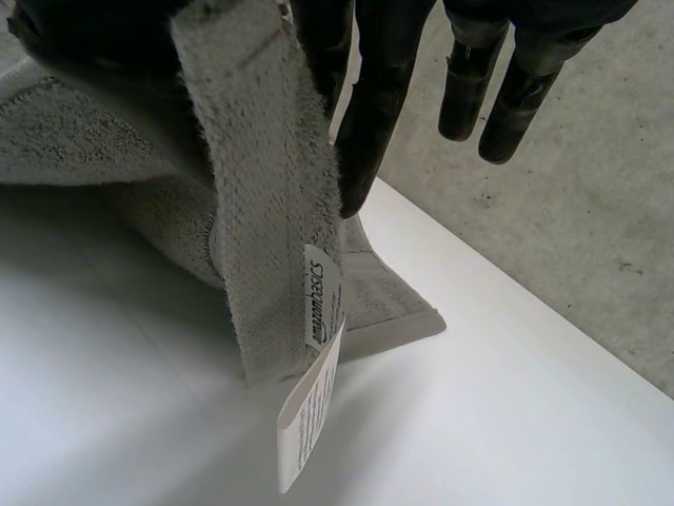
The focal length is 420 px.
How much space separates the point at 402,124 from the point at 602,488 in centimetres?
54.3

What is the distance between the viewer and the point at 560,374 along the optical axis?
1.529 ft

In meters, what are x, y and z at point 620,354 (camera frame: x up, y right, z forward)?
(-0.146, 0.399, 0.570)

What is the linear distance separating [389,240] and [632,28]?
1.315ft

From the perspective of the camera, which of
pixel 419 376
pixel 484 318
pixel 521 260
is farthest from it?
pixel 521 260

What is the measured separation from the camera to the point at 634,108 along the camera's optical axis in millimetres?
524

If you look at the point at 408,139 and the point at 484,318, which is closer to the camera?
the point at 484,318

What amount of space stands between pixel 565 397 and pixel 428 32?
54.6cm

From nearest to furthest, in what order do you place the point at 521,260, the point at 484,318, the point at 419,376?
the point at 419,376
the point at 484,318
the point at 521,260

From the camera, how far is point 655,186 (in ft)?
1.719

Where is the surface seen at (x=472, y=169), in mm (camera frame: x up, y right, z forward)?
(124, 215, 640)

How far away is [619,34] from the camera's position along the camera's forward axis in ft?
1.706

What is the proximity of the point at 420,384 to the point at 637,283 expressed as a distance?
1.296ft

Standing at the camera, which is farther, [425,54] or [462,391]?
[425,54]

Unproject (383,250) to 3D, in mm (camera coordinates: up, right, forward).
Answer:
(-1, 62, 508)

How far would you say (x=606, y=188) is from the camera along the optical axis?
552 millimetres

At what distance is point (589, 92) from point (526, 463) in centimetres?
47.4

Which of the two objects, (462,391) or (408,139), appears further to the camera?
(408,139)

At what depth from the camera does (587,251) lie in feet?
1.886

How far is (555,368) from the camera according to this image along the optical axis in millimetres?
472

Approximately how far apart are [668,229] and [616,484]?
335mm

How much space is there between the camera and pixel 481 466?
1.018 ft

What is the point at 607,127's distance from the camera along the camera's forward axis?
1.776 feet
